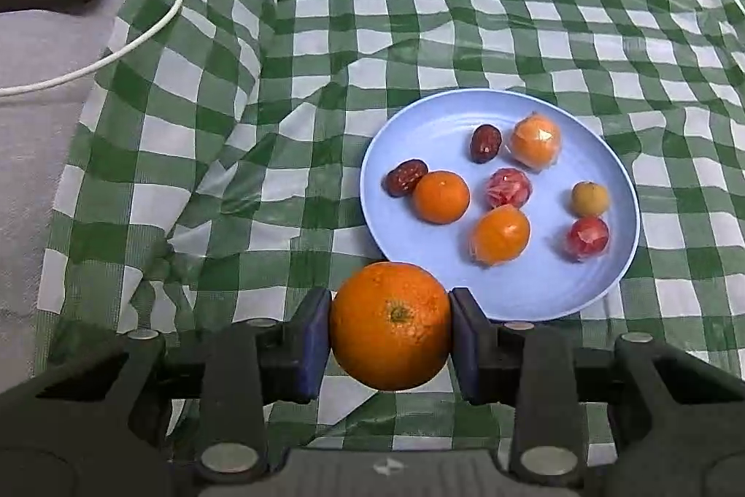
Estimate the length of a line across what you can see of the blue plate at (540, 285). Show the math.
Actual span: about 19.8 cm
Opposite edges: (382, 129), (624, 272)
Apparent span = sqrt((624 - 382)^2 + (272 - 129)^2) = 281 px
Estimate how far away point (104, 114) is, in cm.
27.0
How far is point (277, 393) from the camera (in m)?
0.095
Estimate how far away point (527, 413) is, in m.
0.070
